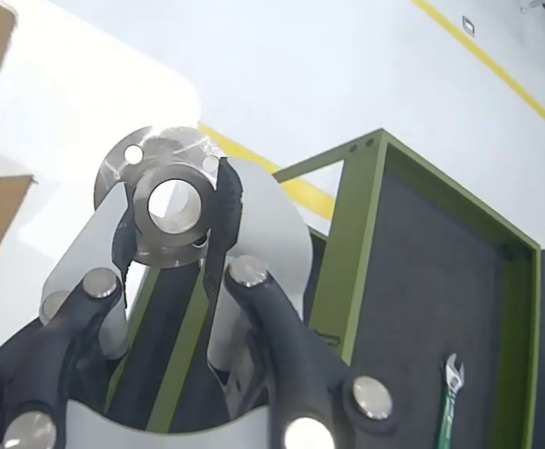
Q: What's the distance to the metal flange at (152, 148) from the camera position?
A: Approximately 12.8 centimetres.
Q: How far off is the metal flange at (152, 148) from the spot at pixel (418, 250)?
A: Approximately 51.0 centimetres.
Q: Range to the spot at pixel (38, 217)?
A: Approximately 38.3 centimetres.
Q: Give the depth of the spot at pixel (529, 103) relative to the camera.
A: Approximately 282.6 centimetres.
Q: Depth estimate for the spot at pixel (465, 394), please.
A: Approximately 58.7 centimetres.
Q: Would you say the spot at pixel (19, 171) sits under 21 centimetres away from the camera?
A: Nope.
